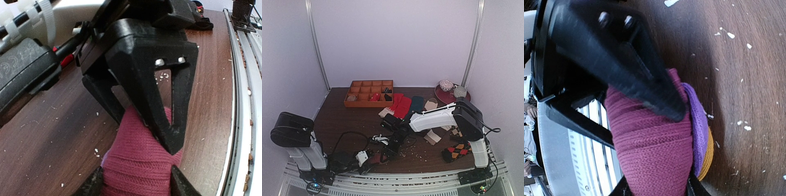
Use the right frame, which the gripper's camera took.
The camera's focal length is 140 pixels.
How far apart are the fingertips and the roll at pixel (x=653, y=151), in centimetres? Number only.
4.7

